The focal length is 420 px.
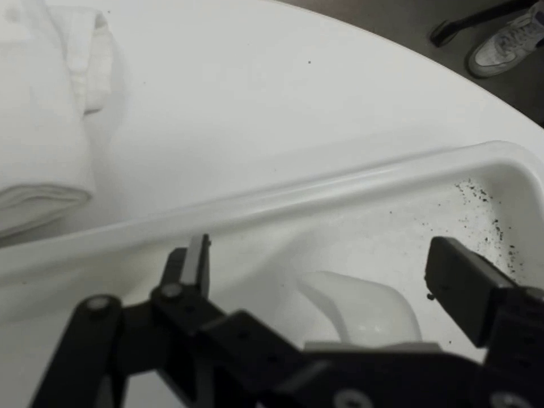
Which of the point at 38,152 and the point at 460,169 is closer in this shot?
the point at 38,152

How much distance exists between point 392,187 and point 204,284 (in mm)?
139

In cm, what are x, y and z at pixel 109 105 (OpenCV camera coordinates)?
(-9.1, -5.5, 22.7)

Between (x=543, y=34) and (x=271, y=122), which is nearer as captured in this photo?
(x=271, y=122)

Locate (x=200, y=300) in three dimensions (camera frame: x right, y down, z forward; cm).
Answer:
(-1.9, 2.6, 11.1)

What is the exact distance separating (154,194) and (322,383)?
168 mm

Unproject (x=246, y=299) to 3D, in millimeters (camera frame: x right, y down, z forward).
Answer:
(-14, 51, 220)

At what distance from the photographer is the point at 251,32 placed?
0.255m

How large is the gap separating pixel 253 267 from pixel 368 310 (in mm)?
66

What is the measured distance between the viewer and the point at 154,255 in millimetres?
211

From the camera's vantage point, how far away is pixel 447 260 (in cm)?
15.4

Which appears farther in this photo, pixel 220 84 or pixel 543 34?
pixel 543 34

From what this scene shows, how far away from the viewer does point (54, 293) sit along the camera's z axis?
19.7 centimetres

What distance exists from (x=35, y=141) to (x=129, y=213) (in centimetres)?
6.1

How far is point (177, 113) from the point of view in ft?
0.770

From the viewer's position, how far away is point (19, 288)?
19.4cm

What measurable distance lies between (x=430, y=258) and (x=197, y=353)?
10.6cm

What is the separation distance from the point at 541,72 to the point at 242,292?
1.492 meters

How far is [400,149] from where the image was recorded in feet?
0.863

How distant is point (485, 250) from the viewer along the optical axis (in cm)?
25.6

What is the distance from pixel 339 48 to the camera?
0.266 metres

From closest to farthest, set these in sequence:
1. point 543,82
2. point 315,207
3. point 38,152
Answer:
point 38,152 → point 315,207 → point 543,82

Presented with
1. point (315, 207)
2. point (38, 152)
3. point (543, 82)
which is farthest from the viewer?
point (543, 82)
